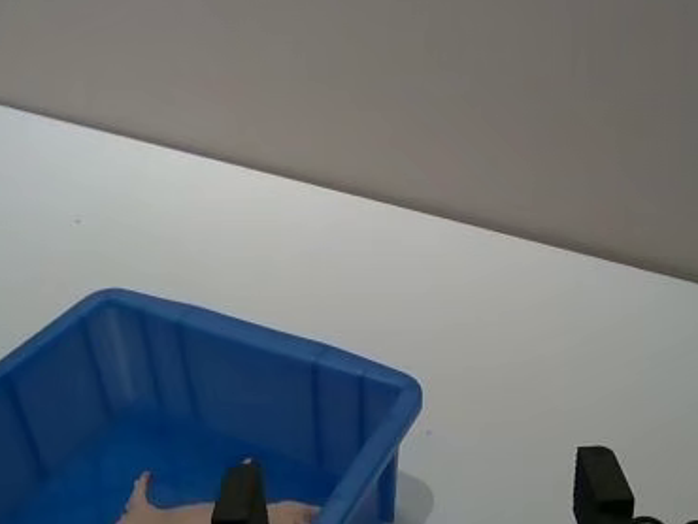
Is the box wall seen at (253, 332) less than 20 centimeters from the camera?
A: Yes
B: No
B
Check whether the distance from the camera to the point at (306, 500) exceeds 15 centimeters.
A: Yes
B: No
A
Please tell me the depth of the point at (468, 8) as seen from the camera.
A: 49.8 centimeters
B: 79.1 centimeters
A
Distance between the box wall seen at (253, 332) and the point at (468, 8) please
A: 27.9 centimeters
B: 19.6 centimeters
A
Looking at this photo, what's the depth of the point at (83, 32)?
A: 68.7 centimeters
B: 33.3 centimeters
A
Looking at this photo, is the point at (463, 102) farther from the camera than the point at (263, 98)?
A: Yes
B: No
B
